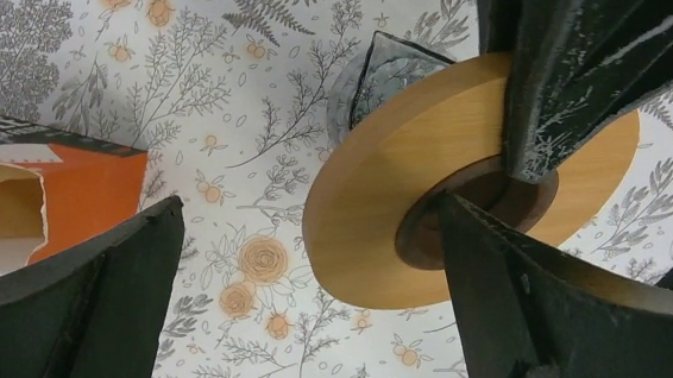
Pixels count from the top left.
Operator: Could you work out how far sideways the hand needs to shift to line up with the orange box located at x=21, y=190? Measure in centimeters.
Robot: left 19.7 cm
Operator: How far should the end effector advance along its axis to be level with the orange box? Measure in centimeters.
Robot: 9.9 cm
